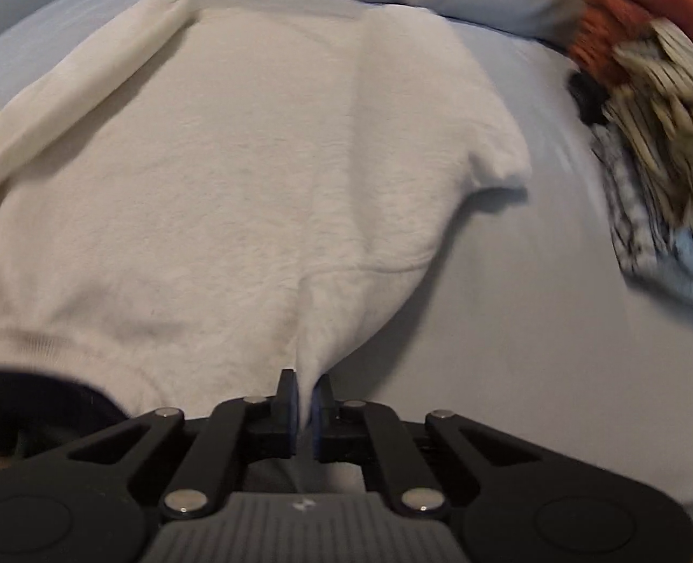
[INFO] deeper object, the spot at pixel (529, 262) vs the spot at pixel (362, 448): The spot at pixel (529, 262)
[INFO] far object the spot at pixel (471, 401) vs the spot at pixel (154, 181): The spot at pixel (154, 181)
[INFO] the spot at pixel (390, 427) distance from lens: 8.6 centimetres
